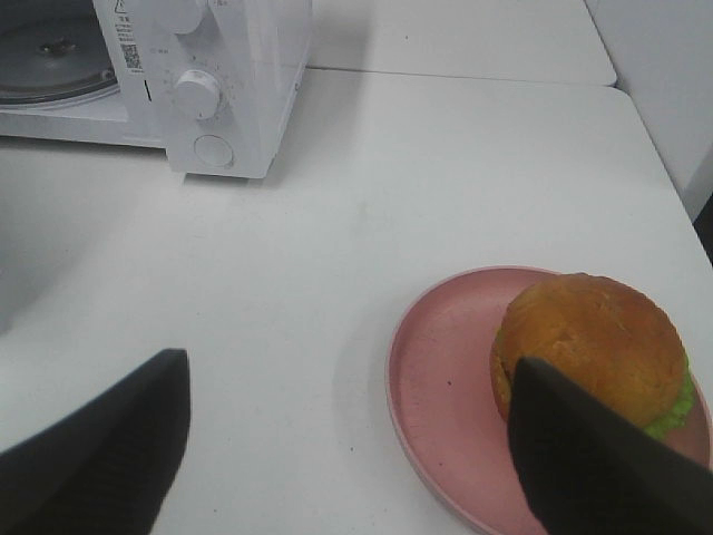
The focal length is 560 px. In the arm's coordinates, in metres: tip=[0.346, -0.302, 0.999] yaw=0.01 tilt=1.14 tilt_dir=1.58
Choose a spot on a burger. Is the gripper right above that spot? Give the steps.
Burger: at (589, 349)
Going straight down, the gripper lands: below the image
Error right in the image ~ 0.130 m
Error up in the image ~ 0.108 m
Image right, in the arm's axes = (cos(yaw), sin(yaw)) = (cos(0.01), sin(0.01)) = (1.000, 0.010)
Image up, in the arm's axes = (-sin(yaw), cos(yaw)) = (-0.010, 1.000)
Move = error right * image right + error up * image up = 0.130 * (1.000, 0.010) + 0.108 * (-0.010, 1.000) = (0.129, 0.109) m
Goal = tip + move = (0.346, -0.302) + (0.129, 0.109) = (0.475, -0.193) m
Length of the move = sqrt(0.129**2 + 0.109**2) = 0.169 m
Lined up (within 0.02 m)? 0.169 >= 0.02, so no
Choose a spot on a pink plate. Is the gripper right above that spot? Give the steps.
Pink plate: at (440, 385)
Going straight down, the gripper lands: below the image
Error right in the image ~ 0.068 m
Error up in the image ~ 0.142 m
Image right, in the arm's axes = (cos(yaw), sin(yaw)) = (cos(0.01), sin(0.01)) = (1.000, 0.010)
Image up, in the arm's axes = (-sin(yaw), cos(yaw)) = (-0.010, 1.000)
Move = error right * image right + error up * image up = 0.068 * (1.000, 0.010) + 0.142 * (-0.010, 1.000) = (0.067, 0.143) m
Goal = tip + move = (0.346, -0.302) + (0.067, 0.143) = (0.413, -0.159) m
Length of the move = sqrt(0.067**2 + 0.143**2) = 0.158 m
Lined up (within 0.02 m)? 0.158 >= 0.02, so no
